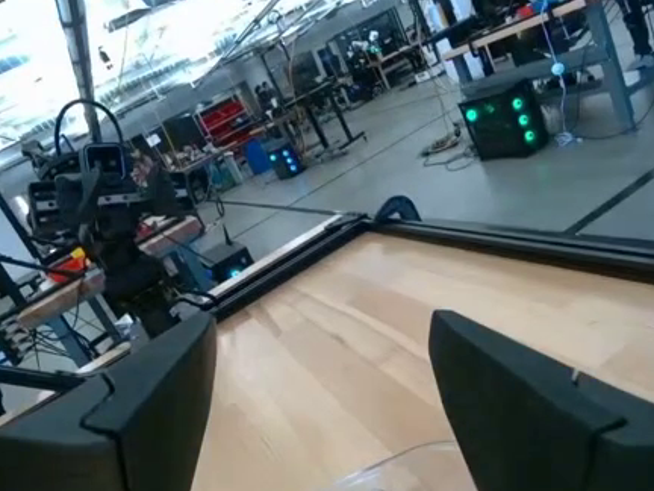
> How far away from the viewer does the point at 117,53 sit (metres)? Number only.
4.69
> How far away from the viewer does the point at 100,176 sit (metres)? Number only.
0.55
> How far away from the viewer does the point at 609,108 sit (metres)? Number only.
3.63
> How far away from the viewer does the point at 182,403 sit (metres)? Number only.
0.08
